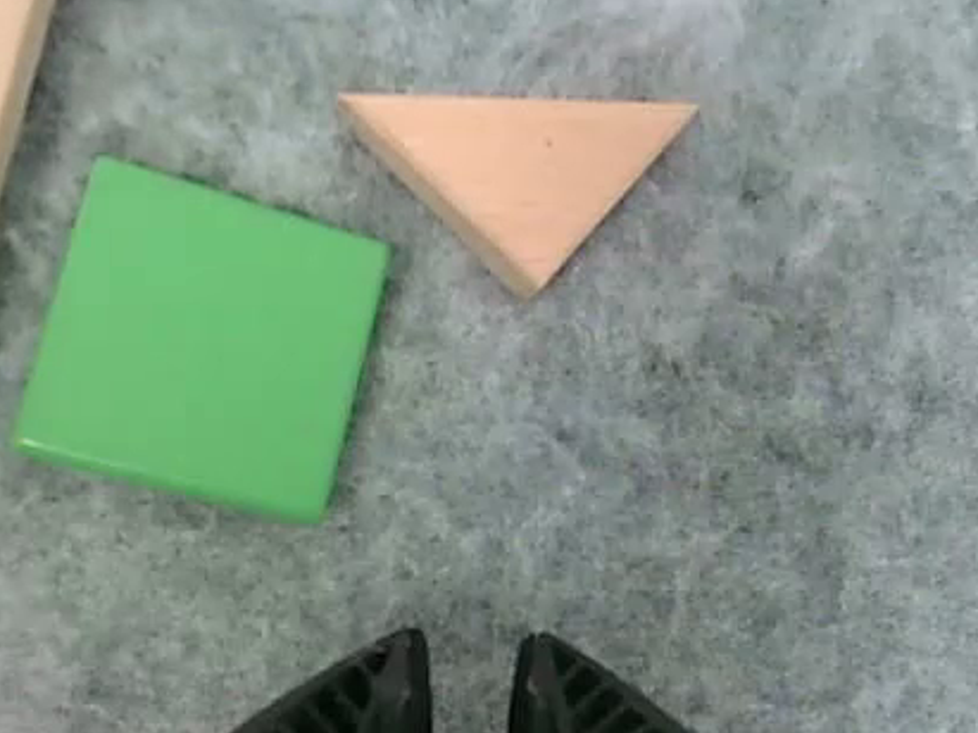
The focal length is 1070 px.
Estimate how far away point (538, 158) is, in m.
0.133
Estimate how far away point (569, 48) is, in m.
0.143
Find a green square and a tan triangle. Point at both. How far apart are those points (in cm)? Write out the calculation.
Green square: pixel (212, 315), depth: about 12.1 cm
Tan triangle: pixel (524, 174), depth: about 13.3 cm
Difference in the image plane: about 4.0 cm
Depth difference = 13.3 - 12.1 = 1.2 cm
Distance = sqrt(difference in the image plane^2 + depth difference^2) = sqrt(4.0^2 + 1.2^2) = 4.2 cm
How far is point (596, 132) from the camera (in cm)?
13.5
